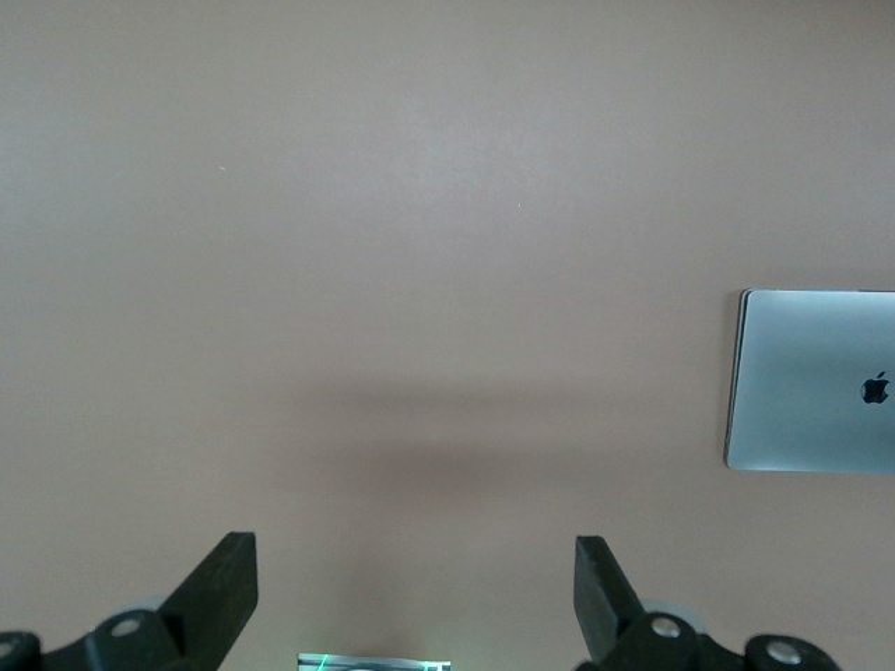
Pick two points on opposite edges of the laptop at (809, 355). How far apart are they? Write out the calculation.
Physical span ≈ 20.9 cm
Endpoints: (809, 290), (809, 470)
Apparent span = 470 - 290 = 180 px
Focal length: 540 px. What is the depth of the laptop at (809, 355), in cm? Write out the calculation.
Depth = focal length · physical span / apparent span = 540 · 20.9 / 180 = 62.7 cm
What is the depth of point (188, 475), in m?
0.649
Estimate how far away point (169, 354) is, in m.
0.626
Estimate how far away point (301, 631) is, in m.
0.678
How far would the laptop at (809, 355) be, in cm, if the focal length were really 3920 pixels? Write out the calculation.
Depth = focal length · physical span / apparent span = 3920 · 20.9 / 180 = 455.2 cm
